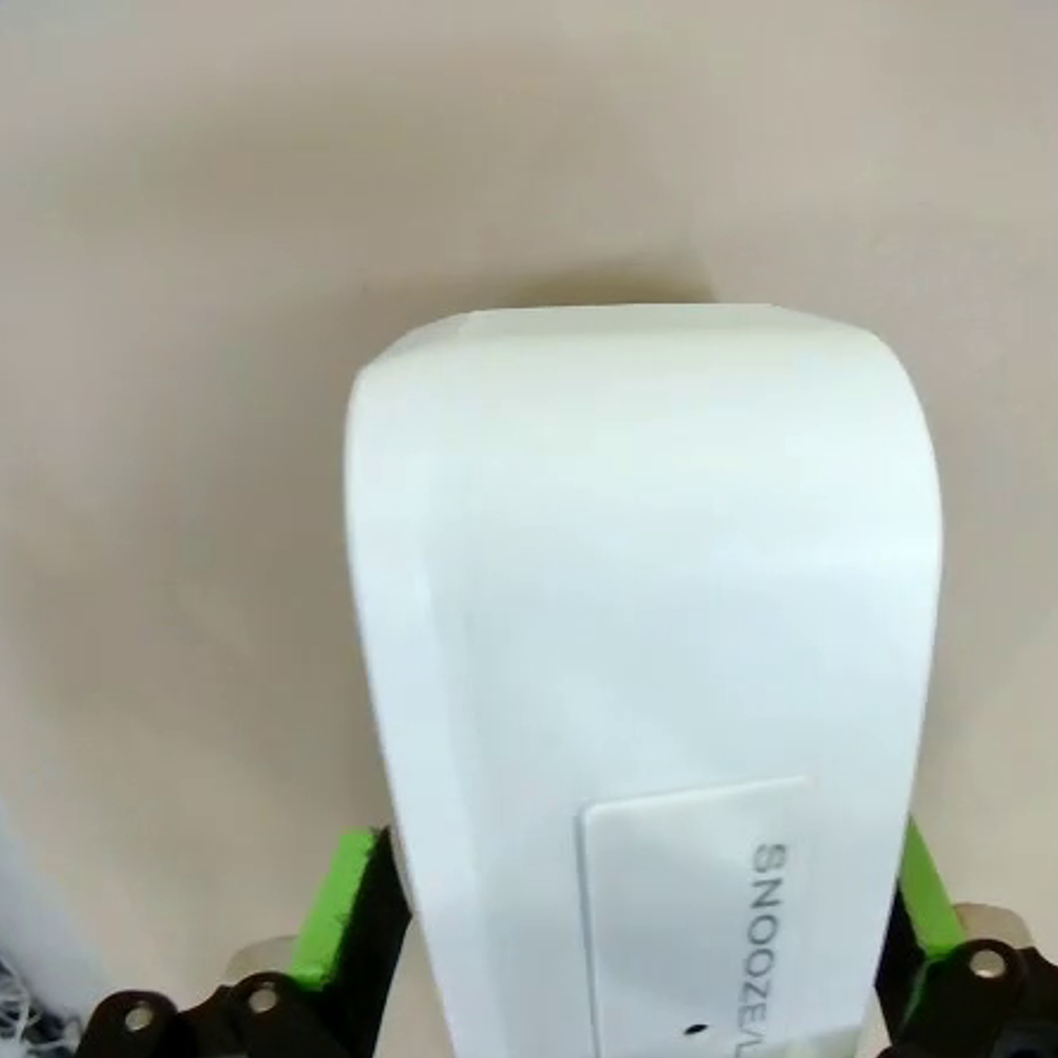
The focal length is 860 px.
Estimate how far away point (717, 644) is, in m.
0.071
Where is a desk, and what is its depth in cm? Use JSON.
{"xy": [86, 357], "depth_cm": 11.9}
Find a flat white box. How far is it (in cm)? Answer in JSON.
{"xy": [641, 596], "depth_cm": 6.9}
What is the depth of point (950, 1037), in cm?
8.0
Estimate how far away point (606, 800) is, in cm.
7.6
